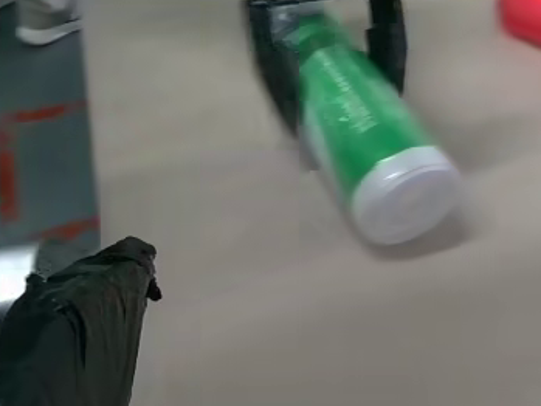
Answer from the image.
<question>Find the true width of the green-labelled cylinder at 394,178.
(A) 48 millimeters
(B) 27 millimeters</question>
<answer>A</answer>
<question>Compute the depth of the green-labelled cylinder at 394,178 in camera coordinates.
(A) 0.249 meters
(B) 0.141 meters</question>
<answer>A</answer>
